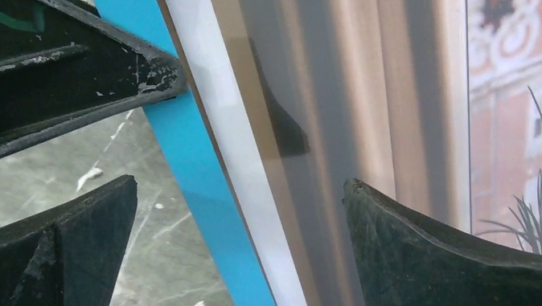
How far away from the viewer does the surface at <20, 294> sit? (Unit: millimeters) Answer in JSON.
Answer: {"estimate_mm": 73}
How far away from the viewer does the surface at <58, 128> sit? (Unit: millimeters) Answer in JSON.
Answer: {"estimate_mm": 112}
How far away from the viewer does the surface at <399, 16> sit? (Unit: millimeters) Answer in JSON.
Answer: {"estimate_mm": 159}
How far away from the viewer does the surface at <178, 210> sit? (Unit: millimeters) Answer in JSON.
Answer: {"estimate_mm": 360}
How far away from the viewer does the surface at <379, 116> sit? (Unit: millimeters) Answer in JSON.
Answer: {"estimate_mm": 177}
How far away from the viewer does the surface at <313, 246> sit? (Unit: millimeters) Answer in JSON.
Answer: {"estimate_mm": 198}
